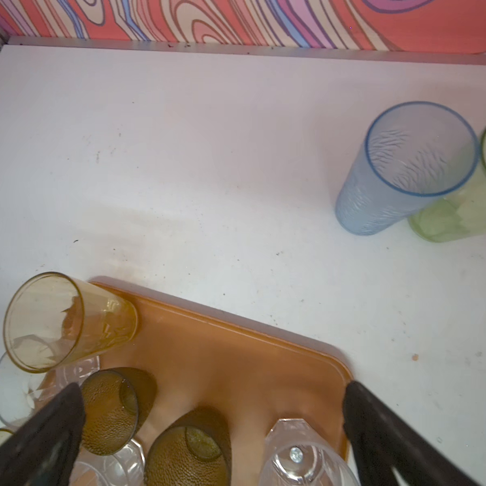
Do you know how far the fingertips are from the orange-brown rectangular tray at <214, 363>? Around 26.4 cm, I'd say.
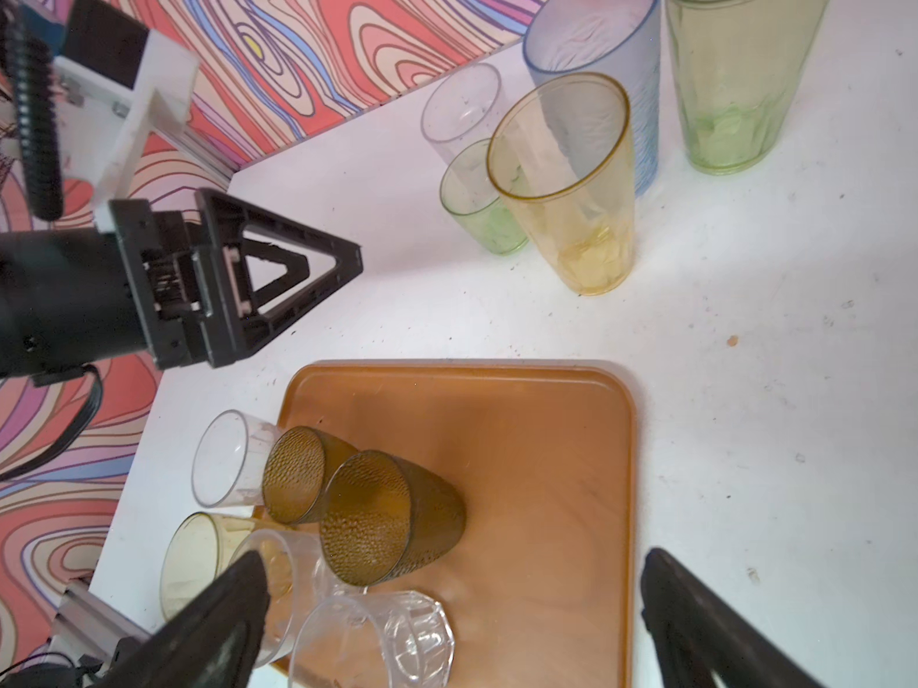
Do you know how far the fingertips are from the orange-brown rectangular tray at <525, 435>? Around 23.3 cm, I'd say.
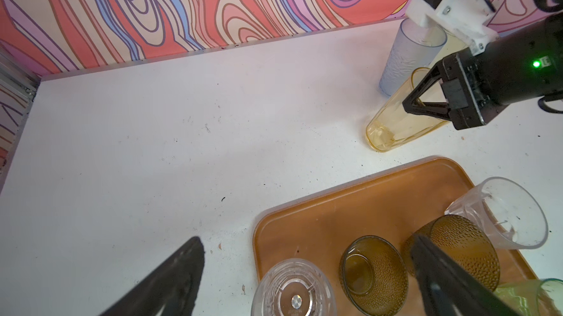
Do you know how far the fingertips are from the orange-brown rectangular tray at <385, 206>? Around 30.1 cm, I'd say.
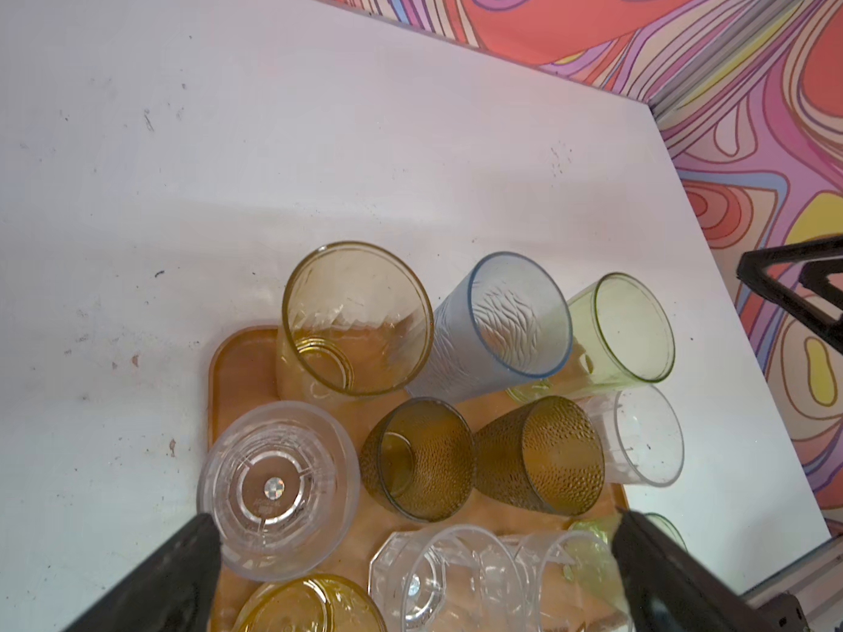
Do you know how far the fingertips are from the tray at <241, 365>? Around 25.8 cm, I'd say.
